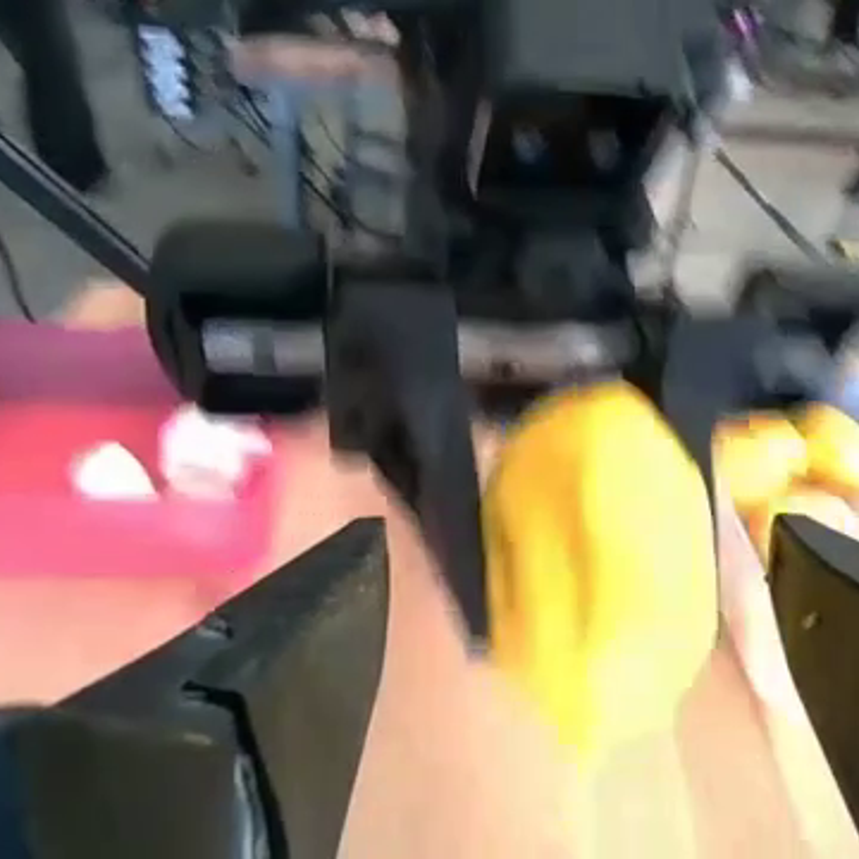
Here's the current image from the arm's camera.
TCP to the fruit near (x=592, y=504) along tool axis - 2 centimeters
